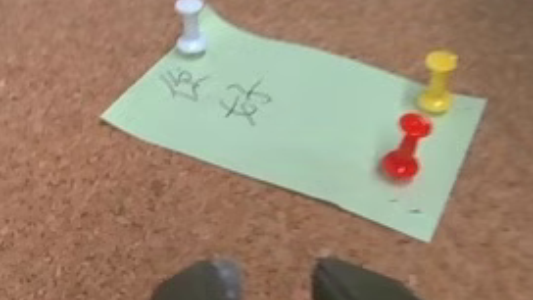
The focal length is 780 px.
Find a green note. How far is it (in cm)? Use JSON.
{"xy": [298, 118], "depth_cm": 17.3}
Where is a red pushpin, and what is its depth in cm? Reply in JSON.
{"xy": [398, 163], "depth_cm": 15.8}
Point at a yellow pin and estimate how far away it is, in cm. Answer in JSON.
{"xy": [437, 79], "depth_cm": 16.9}
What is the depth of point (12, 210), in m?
0.152
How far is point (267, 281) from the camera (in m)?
0.141
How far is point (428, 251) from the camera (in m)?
0.147
